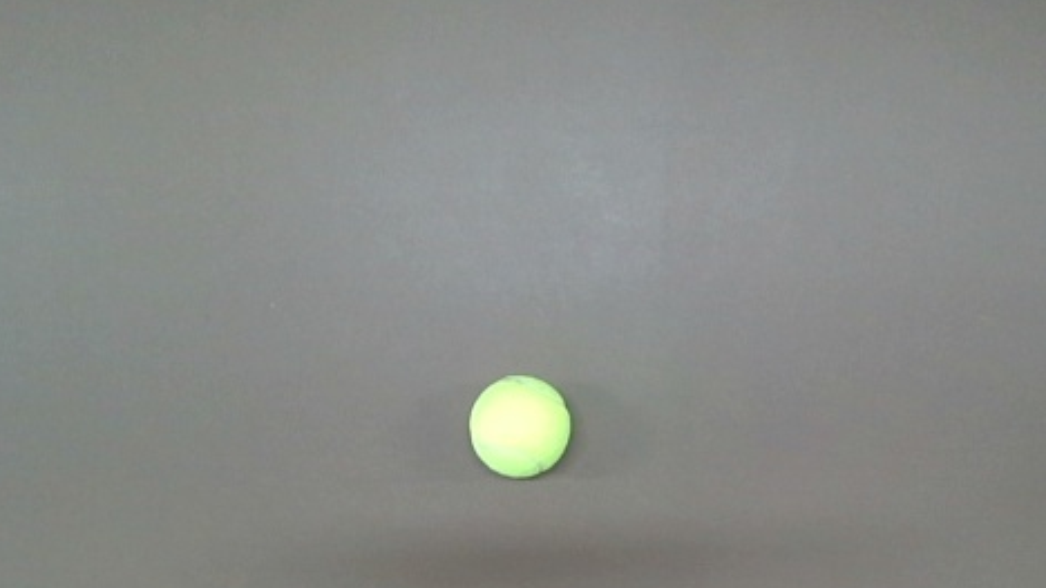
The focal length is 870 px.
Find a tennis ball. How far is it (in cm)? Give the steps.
Position in the image: (521, 425)
Opposite edges: (520, 376), (520, 477)
Apparent size = 477 - 376 = 101 px
Real size: about 6.5 cm
Distance from the camera = focal length * real size / apparent size = 870 * 6.5 / 101 = 56.0 cm
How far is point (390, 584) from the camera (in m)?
0.611
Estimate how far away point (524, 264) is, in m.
0.594
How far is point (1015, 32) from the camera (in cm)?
58.0
